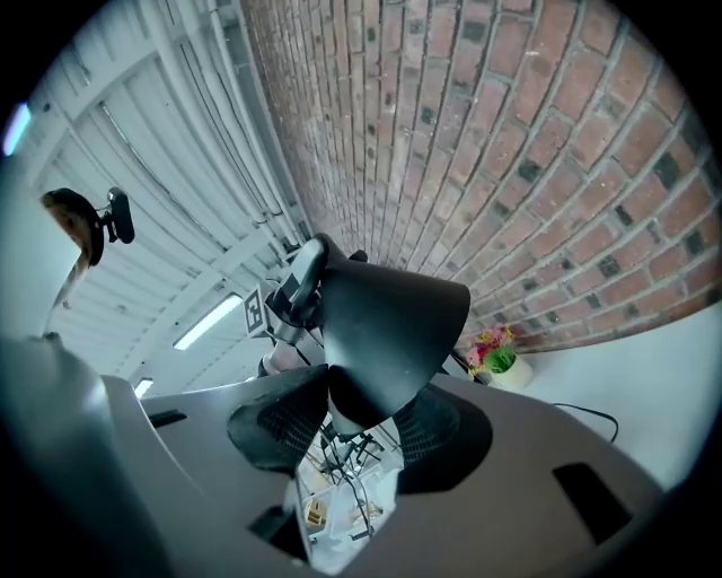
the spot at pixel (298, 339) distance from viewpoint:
7.9 inches.
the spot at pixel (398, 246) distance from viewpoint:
27.1 inches.
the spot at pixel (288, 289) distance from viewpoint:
7.2 inches.
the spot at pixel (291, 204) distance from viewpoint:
64.7 inches.
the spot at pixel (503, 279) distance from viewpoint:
14.4 inches.
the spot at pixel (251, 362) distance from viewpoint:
147.0 inches.
